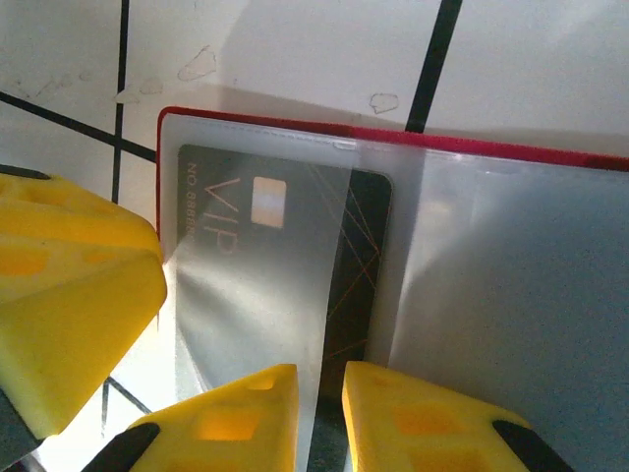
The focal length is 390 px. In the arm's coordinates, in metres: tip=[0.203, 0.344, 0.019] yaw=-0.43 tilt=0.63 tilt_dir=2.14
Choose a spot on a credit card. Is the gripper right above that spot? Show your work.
Credit card: pixel (256, 265)
Going straight down, the gripper lands at: (322, 383)
Gap right in the image: about -0.017 m
Gap up in the image: about 0.028 m
Image right, in the arm's axes = (cos(yaw), sin(yaw)) = (cos(-0.43), sin(-0.43)) = (0.909, -0.417)
Image up, in the arm's axes = (-sin(yaw), cos(yaw)) = (0.417, 0.909)
Move = gap right * image right + gap up * image up = -0.017 * (0.909, -0.417) + 0.028 * (0.417, 0.909) = (-0.004, 0.033) m
Goal = tip + move = (0.203, 0.344) + (-0.004, 0.033) = (0.199, 0.377) m
Length of the move = sqrt((-0.004)^2 + 0.033^2) = 0.033 m
Lined up (within 0.02 m)? 0.033 >= 0.02, so no
